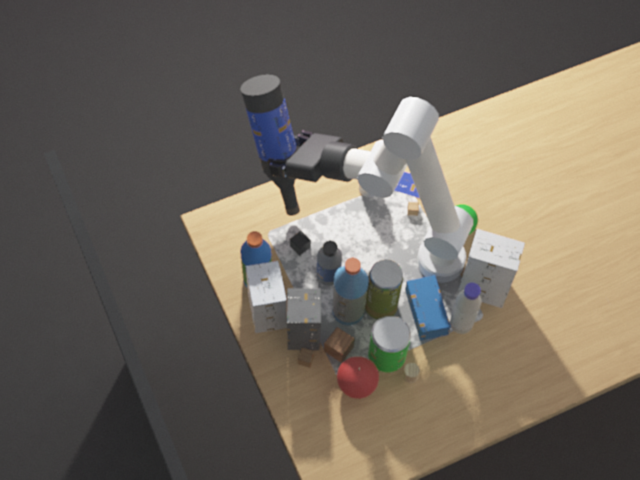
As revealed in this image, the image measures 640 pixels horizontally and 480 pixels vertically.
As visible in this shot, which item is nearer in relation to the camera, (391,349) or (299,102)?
(391,349)

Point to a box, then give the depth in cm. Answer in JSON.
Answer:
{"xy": [266, 296], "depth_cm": 190.8}

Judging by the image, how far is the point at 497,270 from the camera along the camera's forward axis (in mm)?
1924

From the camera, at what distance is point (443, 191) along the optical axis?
1.86 metres

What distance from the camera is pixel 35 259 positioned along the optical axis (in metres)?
2.78

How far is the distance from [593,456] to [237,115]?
1385mm

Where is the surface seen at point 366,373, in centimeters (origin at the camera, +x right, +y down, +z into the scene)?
(8.7, 24.8, 189.6)

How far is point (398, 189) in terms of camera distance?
7.137 ft

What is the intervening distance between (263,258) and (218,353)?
76.9 centimetres

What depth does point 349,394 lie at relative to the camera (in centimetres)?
190.7

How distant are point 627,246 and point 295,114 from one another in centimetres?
121.7

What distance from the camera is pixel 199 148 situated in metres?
2.96

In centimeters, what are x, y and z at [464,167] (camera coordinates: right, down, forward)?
(31.3, -15.7, 220.8)

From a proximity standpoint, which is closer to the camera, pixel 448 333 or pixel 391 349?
pixel 391 349

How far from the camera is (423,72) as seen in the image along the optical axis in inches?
122.60

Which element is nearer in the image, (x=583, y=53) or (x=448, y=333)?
(x=448, y=333)

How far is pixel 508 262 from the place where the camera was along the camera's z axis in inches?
75.19

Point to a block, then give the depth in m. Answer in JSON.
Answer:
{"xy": [306, 357], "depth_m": 1.958}

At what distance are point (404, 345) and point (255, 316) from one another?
289 millimetres
